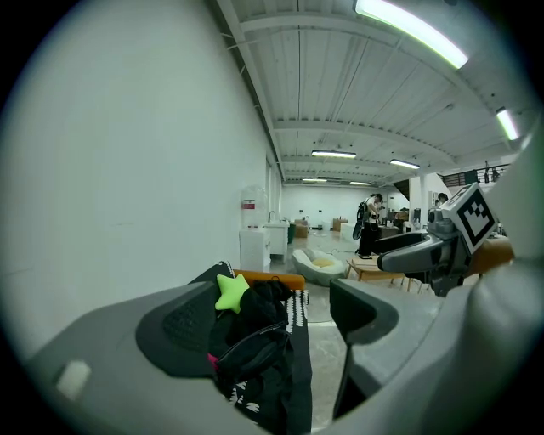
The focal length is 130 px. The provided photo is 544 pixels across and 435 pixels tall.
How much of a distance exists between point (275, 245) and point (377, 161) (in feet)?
14.56

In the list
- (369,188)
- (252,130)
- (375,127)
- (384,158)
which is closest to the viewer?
(252,130)

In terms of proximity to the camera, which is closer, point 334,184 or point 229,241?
point 229,241

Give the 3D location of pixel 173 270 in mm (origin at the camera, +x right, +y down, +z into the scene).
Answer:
(-488, 256, 522)

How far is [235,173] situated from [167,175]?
31.47 inches

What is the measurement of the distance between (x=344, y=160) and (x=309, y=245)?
293.7 cm

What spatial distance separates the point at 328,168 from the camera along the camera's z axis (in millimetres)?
4251

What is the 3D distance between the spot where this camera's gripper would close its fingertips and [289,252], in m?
3.00

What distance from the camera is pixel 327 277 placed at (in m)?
1.52

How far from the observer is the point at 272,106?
69.80 inches

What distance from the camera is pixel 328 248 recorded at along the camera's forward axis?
3.27 m

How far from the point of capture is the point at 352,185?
14.515ft

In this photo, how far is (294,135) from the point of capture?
8.791 ft

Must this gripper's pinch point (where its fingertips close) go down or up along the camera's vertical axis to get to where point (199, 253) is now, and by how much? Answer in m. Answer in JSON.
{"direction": "down", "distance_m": 0.161}

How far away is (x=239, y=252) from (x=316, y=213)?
4.00 m

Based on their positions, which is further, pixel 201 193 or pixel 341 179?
pixel 341 179

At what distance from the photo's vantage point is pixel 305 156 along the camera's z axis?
381.0 centimetres

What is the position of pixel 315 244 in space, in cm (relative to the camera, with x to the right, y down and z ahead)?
(130.6, 75.7, 370.9)

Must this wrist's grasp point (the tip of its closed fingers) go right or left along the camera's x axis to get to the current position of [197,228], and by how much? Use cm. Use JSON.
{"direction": "left", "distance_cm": 46.2}

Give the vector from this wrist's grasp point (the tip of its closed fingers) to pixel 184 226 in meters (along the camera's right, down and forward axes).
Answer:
(-0.478, -0.014, 0.505)

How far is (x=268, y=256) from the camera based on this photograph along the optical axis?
4.845 ft

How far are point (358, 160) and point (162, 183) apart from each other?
4.88 m

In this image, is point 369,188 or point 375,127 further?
point 369,188

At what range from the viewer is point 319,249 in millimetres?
3213

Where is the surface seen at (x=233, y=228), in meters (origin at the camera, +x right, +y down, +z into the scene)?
(-0.376, 0.087, 1.210)

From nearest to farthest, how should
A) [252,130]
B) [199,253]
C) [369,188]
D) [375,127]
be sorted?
[199,253] < [252,130] < [375,127] < [369,188]

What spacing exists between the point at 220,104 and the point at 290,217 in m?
4.27
